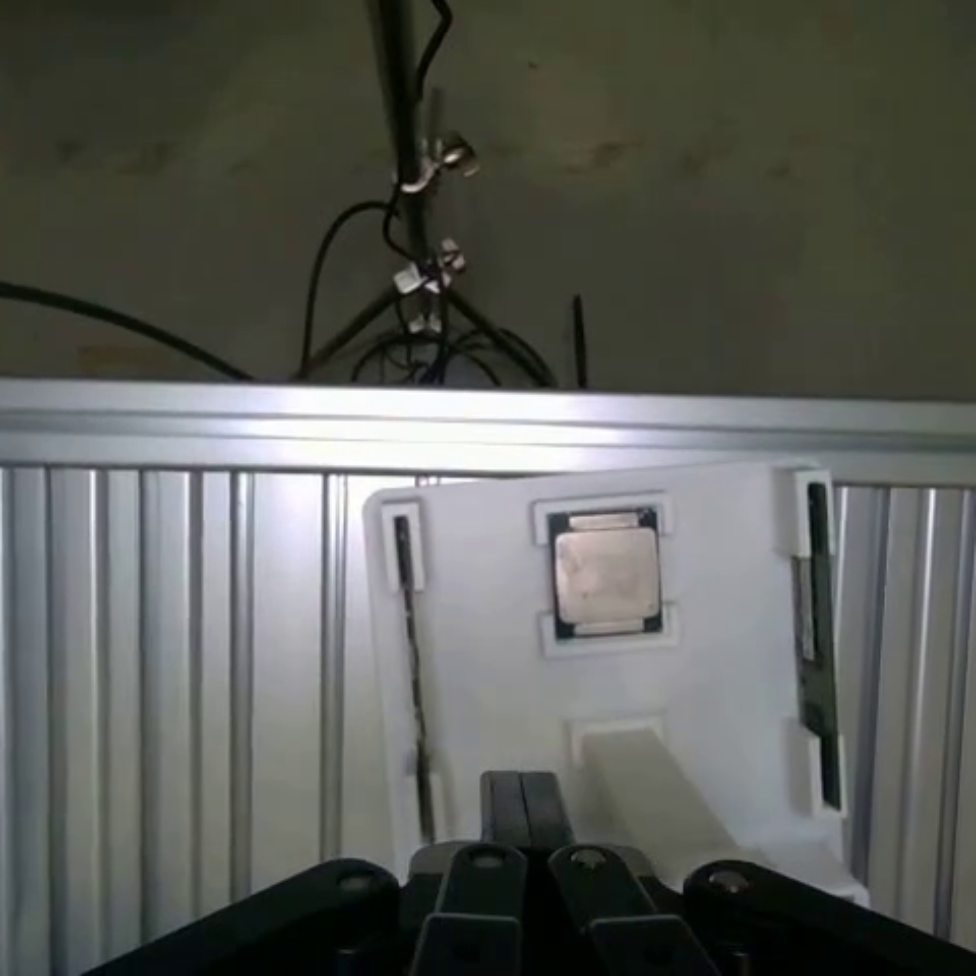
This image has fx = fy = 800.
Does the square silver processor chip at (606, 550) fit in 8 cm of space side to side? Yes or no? yes
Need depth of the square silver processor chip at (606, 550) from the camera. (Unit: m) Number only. 0.326
